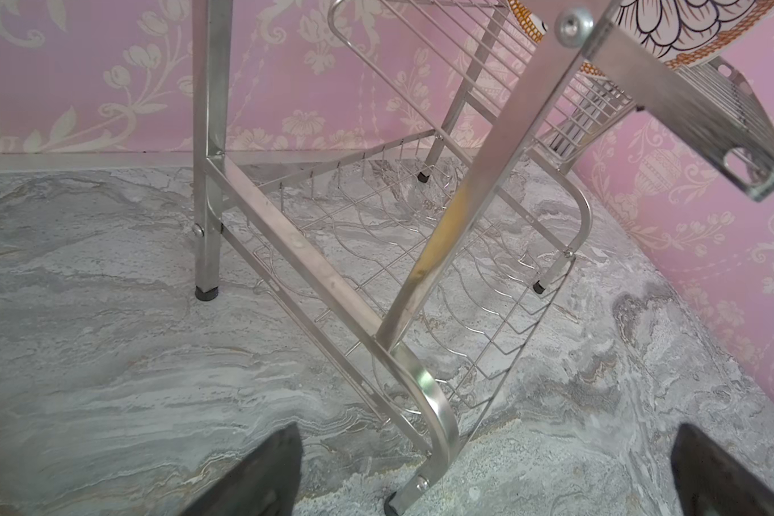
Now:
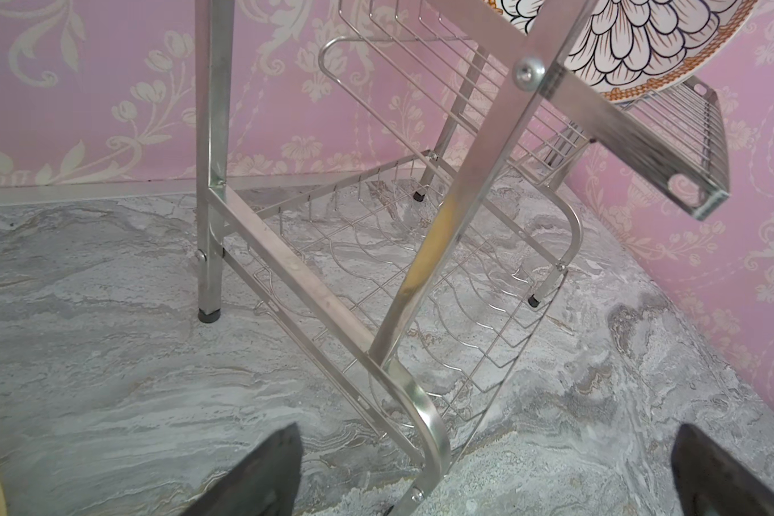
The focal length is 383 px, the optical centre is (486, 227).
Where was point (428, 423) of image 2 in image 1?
[436, 410]
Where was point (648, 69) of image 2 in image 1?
[677, 44]
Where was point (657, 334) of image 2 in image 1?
[662, 324]
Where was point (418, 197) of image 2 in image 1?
[422, 178]
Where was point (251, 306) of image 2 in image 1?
[250, 284]
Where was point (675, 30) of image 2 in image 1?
[708, 2]
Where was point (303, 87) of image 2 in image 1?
[306, 58]
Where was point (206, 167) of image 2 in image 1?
[204, 136]
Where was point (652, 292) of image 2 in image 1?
[657, 282]
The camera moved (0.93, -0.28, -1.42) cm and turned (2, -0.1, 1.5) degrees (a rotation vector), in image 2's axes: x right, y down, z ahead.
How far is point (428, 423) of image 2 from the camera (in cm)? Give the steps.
In image 1: (436, 410)
Lens distortion: small, but non-square pixels can throw off triangulation
Depth ≈ 21.5 cm
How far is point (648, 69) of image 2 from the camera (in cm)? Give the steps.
In image 1: (677, 44)
Lens distortion: small, but non-square pixels can throw off triangulation
Depth ≈ 26.9 cm
